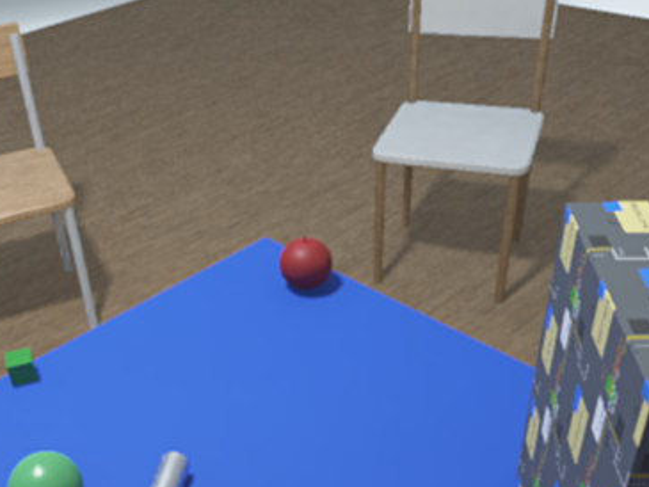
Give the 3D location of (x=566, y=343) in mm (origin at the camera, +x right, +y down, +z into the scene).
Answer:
(165, 71, 582)

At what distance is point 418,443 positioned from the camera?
2.542 feet

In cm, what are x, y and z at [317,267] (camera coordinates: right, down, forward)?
(-1.1, 2.9, 96.7)

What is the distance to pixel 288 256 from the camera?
972mm

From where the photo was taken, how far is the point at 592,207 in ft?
1.928

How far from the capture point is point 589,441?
0.523 meters

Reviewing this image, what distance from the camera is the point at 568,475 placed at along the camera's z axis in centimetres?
56.9

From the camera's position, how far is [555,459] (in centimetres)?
60.3

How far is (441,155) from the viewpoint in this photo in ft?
7.881

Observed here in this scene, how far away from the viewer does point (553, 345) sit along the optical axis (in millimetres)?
615

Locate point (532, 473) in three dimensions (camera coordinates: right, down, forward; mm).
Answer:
(168, 189, 673)

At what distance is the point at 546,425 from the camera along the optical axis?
2.068ft
